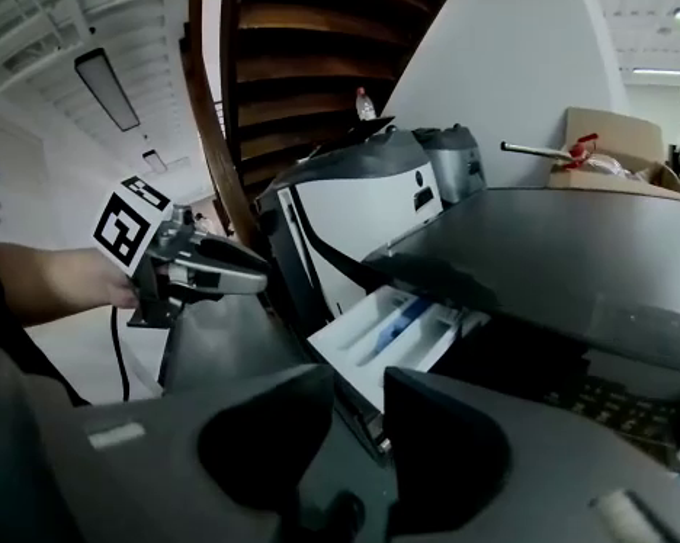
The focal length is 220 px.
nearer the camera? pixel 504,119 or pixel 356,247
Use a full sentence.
Of pixel 504,119 and pixel 356,247, the camera is closer to pixel 356,247.
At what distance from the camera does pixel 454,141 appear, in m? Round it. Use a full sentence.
Along the camera's viewing axis, pixel 454,141 is 0.95 metres out.
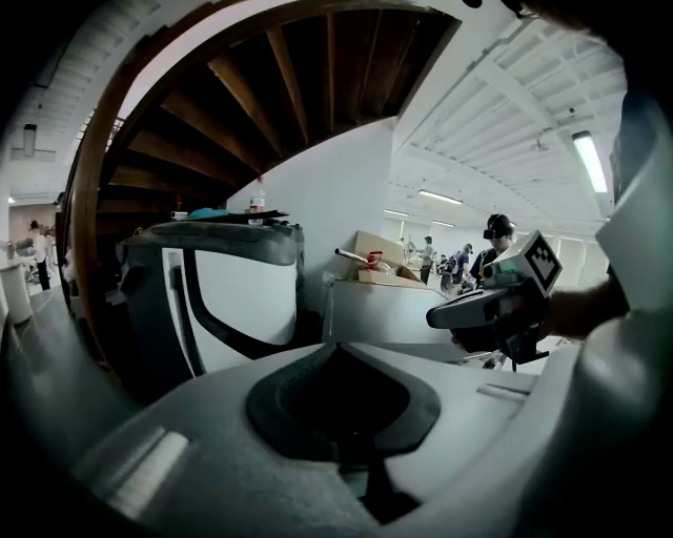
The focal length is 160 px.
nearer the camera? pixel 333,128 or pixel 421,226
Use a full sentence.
Of pixel 333,128 and pixel 421,226, the camera is closer to pixel 333,128.
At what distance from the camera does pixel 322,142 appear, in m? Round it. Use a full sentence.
Along the camera's viewing axis, pixel 322,142 is 1.43 metres out.
